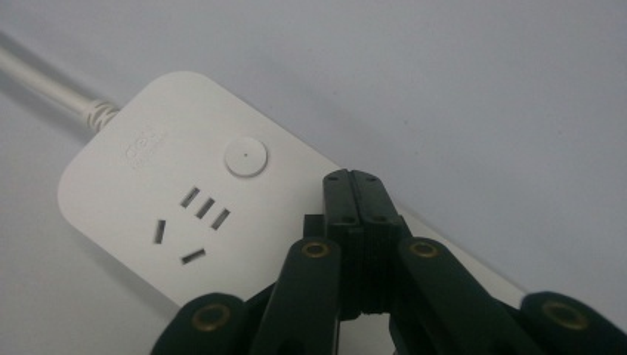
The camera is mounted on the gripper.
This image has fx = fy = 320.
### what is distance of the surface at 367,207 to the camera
~3.2 inches.

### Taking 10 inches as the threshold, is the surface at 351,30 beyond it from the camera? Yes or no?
No.

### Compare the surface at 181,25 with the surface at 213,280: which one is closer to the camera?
The surface at 213,280.

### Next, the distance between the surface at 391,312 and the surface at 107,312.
~4.3 inches.

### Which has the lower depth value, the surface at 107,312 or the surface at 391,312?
The surface at 391,312.

